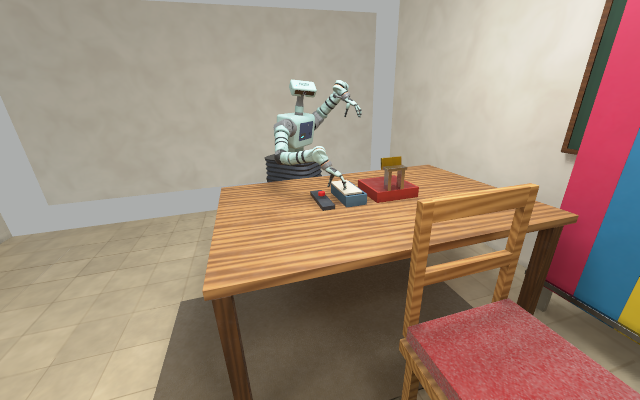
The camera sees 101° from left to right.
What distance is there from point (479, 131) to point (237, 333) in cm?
245.8

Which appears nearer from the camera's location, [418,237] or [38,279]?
[418,237]

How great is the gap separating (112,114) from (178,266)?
271.1 centimetres

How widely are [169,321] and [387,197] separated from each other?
1.572m

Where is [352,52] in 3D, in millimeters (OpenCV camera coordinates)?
(515, -2337, 4177)

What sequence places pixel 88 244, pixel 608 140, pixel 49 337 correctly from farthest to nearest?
pixel 88 244 → pixel 49 337 → pixel 608 140

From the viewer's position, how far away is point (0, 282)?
212.2 centimetres

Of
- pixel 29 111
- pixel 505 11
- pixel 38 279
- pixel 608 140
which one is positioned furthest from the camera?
pixel 29 111

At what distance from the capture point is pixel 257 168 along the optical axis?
4.380 meters

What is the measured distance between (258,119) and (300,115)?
240.6 cm

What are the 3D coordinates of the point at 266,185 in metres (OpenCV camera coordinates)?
(-0.365, -0.099, 1.799)

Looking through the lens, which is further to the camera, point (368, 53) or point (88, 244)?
point (368, 53)

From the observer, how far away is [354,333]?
1.544 m

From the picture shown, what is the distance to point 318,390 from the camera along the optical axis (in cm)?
125.0

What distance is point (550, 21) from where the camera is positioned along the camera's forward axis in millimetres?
1714

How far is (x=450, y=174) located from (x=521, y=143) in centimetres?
63.5

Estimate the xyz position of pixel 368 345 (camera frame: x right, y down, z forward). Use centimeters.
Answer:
(27.0, 80.9, 146.7)

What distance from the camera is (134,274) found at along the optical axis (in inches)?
85.29

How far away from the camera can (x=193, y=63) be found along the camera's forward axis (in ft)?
11.948

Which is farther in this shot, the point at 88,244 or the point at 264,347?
the point at 88,244

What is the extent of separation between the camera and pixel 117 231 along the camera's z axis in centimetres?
290.6

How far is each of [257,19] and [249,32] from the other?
0.205 metres

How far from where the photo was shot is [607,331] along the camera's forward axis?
1.521m
